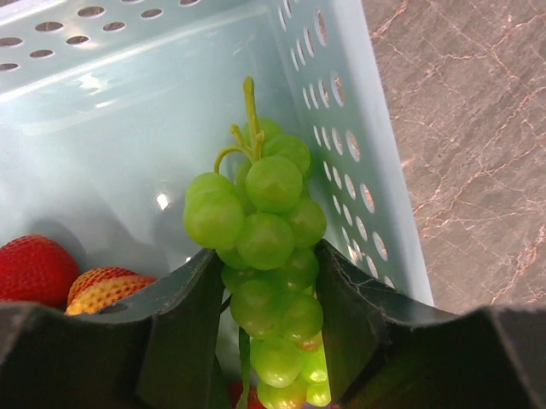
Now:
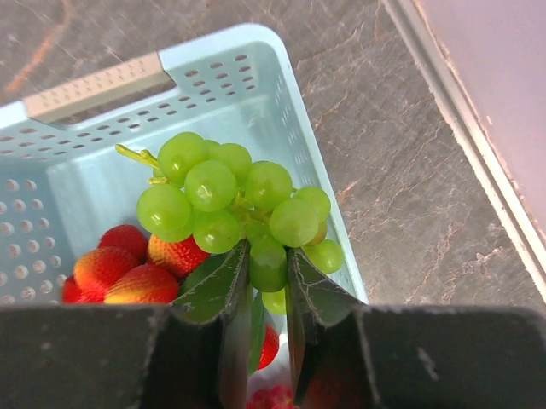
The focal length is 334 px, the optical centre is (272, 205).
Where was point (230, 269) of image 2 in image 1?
on the gripper
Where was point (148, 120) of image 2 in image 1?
[33, 56]
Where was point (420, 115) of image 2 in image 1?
[529, 45]
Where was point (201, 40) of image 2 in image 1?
out of view
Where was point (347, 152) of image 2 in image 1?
[397, 111]
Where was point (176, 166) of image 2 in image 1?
moved
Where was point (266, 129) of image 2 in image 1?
[261, 71]
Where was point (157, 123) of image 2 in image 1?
[59, 61]
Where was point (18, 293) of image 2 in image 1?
out of view
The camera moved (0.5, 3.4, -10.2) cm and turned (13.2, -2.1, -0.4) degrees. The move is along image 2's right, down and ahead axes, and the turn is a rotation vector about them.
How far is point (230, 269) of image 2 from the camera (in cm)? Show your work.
In image 1: it moves with the camera, so can't triangulate
Depth by eye ≈ 10.4 cm
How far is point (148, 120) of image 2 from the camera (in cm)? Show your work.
In image 1: (33, 56)
Lens distortion: small
Without the rotation = (33, 56) rotated by (-13.2, 2.1, 0.4) degrees = (67, 142)
Disparity in x = 67 - 148 = -81 px
Pixels from centre = 67 - 272 = -205 px
Depth = (focal length * move right - pixels from centre * move ahead) / disparity = (334 * 0.5 - (-205) * (-10.2)) / (-81) = (167 - 2091) / (-81) = -1924 / (-81) = 23.8 cm
